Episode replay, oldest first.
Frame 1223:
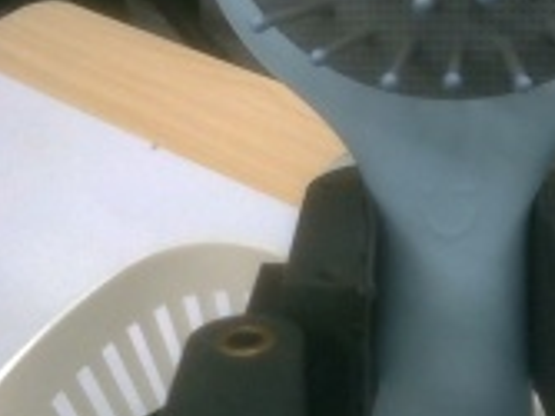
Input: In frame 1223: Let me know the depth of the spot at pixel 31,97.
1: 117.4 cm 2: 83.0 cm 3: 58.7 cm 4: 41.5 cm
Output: 4: 41.5 cm
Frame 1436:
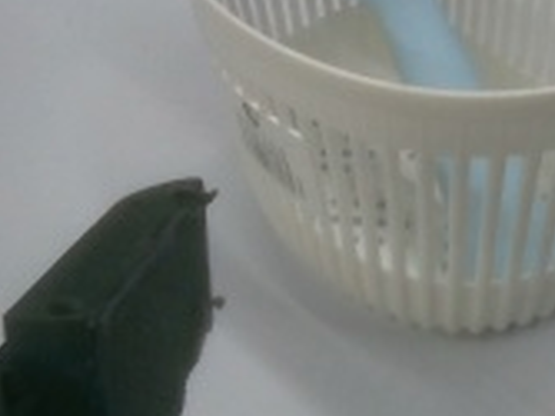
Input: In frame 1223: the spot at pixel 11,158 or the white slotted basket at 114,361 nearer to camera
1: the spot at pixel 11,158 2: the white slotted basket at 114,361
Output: 2: the white slotted basket at 114,361
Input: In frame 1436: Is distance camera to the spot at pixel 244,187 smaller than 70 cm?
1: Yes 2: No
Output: 1: Yes
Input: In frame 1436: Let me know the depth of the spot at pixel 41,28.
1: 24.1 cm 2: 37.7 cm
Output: 2: 37.7 cm
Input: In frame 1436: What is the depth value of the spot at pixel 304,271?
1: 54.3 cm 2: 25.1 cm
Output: 2: 25.1 cm
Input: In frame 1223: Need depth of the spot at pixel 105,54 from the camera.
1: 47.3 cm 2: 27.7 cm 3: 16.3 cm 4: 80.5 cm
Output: 1: 47.3 cm
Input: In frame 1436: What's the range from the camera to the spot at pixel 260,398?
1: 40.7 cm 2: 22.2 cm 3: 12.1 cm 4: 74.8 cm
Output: 2: 22.2 cm
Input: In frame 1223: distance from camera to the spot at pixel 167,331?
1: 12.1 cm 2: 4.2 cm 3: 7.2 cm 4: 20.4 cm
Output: 4: 20.4 cm
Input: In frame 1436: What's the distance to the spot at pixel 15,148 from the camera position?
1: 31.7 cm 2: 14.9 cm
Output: 1: 31.7 cm
